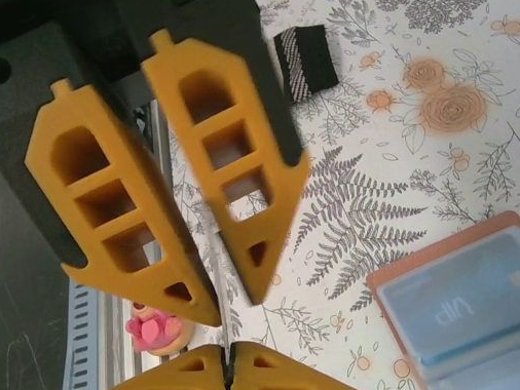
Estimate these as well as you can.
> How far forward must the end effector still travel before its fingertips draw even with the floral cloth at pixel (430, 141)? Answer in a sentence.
Counting only the direction the gripper points, the floral cloth at pixel (430, 141) is ahead of the jaw tips by 23.3 centimeters.
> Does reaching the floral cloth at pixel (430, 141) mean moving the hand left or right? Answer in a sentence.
For alignment with the floral cloth at pixel (430, 141), the direction of travel is right.
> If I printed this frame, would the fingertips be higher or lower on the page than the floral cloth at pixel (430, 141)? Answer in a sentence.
The fingertips are lower in the frame.
